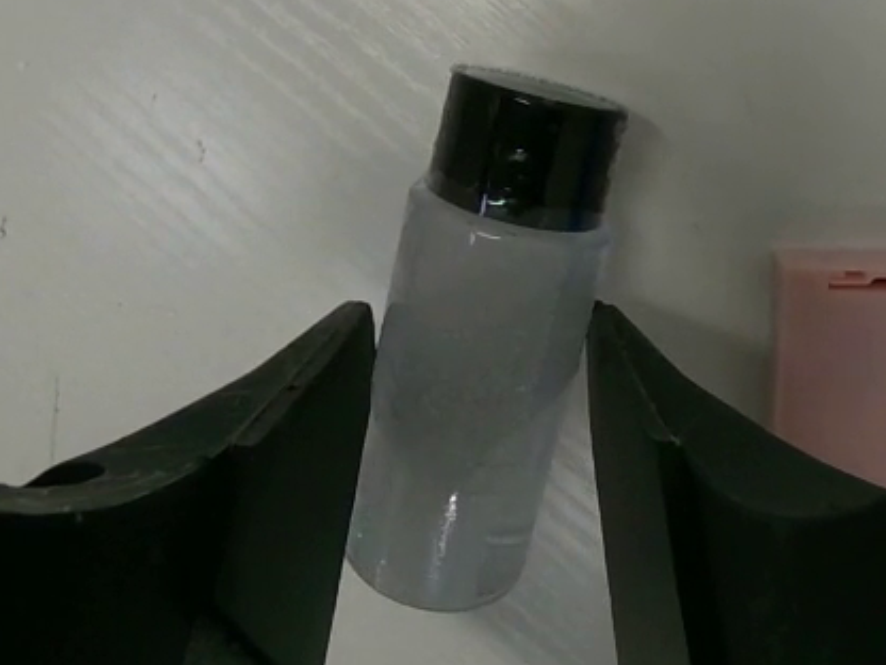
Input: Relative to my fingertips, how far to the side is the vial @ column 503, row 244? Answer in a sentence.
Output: The lateral move that lines the hand up with the vial @ column 503, row 244 is 5 millimeters right.
